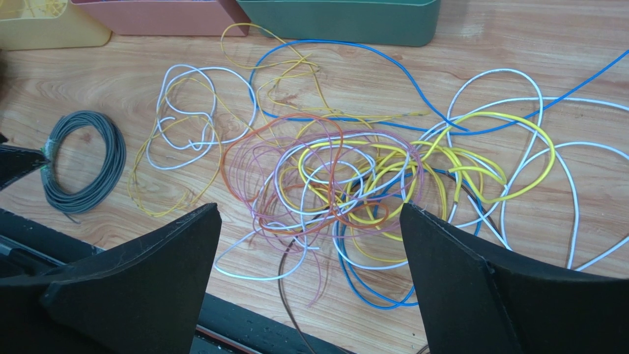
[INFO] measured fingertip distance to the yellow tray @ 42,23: 43.2cm
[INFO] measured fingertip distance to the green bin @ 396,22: 19.4cm
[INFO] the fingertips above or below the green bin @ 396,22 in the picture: below
